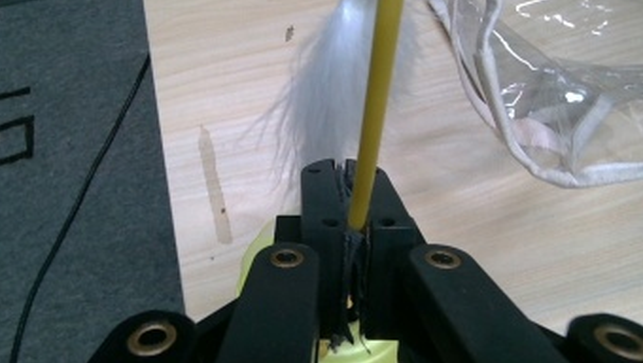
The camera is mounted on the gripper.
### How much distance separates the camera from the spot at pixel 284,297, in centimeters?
About 6.4 centimeters from the camera.

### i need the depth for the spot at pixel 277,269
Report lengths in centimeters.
Looks like 7.2 centimeters.

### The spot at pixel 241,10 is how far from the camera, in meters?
Around 0.337 meters.

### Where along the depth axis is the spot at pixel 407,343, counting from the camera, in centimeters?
8.0 centimeters, roughly.

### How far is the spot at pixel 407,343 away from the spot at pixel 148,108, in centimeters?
Somewhere around 109.2 centimeters.

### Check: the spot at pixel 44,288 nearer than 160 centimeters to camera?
Yes.

